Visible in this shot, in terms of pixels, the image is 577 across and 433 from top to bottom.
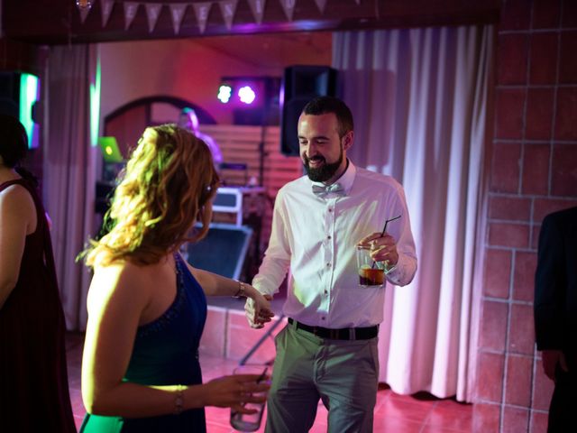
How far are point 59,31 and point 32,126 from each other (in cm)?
76

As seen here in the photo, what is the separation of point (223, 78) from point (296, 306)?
335 inches

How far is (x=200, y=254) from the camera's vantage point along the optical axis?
582 cm

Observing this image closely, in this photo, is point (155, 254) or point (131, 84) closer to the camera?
point (155, 254)

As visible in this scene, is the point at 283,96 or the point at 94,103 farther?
the point at 94,103

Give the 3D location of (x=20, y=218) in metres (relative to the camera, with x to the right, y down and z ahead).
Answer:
(-0.95, 0.01, 2.23)

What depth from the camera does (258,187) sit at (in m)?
8.38

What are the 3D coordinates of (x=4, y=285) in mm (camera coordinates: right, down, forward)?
(-987, 240, 2203)

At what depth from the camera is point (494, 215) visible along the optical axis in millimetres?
3273

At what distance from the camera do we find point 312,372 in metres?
2.13

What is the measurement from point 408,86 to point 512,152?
113 cm

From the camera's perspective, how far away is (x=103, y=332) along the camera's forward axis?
123 cm

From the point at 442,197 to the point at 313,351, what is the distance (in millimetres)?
2228

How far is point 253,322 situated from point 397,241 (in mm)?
608

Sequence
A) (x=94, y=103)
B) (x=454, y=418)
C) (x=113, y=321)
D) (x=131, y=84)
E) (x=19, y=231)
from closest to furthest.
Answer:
(x=113, y=321), (x=19, y=231), (x=454, y=418), (x=94, y=103), (x=131, y=84)

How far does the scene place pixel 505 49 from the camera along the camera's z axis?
3.22 m

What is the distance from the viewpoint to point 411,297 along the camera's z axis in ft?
13.5

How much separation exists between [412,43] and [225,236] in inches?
105

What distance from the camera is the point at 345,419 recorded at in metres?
2.06

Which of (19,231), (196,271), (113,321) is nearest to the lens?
(113,321)

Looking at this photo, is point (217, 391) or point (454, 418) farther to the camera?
point (454, 418)

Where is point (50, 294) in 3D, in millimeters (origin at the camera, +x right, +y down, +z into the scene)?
(-913, 300, 2432)

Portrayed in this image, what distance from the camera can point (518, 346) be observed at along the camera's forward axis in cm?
325
